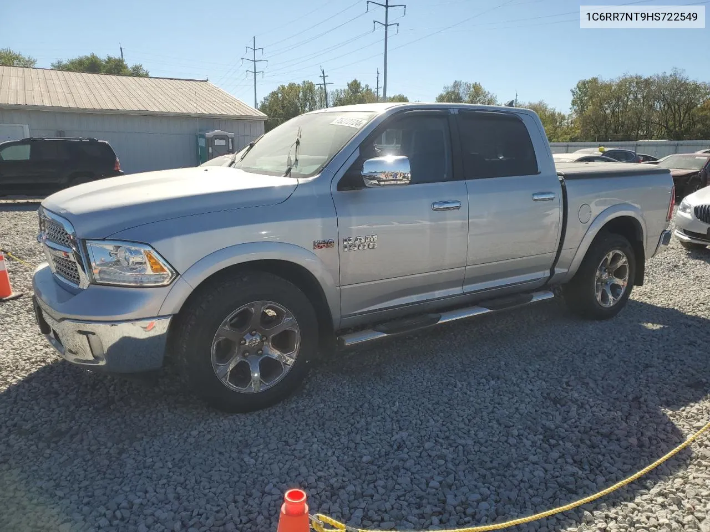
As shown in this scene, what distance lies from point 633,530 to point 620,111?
56.4 m

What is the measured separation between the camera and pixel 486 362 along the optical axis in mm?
4285

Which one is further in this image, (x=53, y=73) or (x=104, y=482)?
(x=53, y=73)

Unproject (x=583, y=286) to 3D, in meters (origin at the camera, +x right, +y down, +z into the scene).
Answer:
(2.20, 0.20, 5.10)

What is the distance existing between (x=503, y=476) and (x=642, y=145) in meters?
37.0

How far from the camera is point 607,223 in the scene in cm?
520

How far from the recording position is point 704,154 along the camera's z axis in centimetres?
1547

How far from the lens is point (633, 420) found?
341 centimetres

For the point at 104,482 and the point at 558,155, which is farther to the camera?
the point at 558,155

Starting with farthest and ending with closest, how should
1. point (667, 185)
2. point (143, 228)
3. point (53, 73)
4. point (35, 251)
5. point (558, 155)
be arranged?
1. point (53, 73)
2. point (558, 155)
3. point (35, 251)
4. point (667, 185)
5. point (143, 228)

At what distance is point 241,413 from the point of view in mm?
3338

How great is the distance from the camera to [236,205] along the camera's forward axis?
3.19m

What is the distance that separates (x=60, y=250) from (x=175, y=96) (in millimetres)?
22866

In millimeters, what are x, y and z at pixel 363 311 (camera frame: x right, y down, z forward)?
(62, 328, 3805)

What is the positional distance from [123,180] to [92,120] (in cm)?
1938

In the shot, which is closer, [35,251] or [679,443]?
[679,443]

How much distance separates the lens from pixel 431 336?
4.83 m

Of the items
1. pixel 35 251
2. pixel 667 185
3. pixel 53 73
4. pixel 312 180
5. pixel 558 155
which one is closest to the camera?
pixel 312 180

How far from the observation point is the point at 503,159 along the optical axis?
446 cm

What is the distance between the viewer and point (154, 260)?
9.55ft

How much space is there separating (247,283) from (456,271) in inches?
67.5

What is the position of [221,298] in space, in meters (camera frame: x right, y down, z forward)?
(-0.78, 0.19, 3.11)

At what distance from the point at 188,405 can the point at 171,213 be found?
4.28 feet
